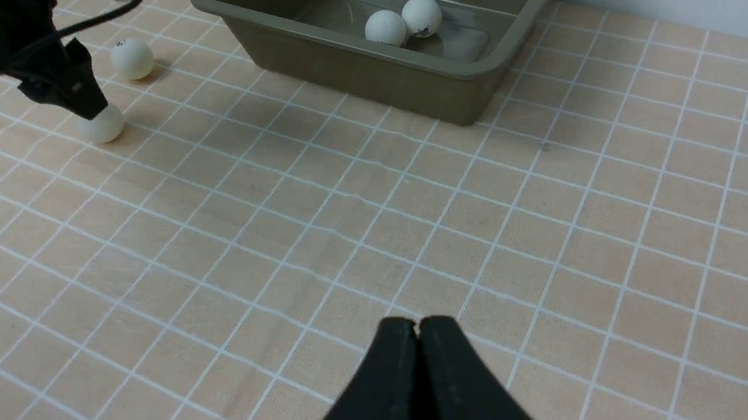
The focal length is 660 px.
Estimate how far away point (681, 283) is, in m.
0.462
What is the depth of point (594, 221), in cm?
50.2
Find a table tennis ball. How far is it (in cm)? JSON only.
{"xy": [421, 12], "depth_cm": 63.6}
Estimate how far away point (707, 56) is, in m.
0.609
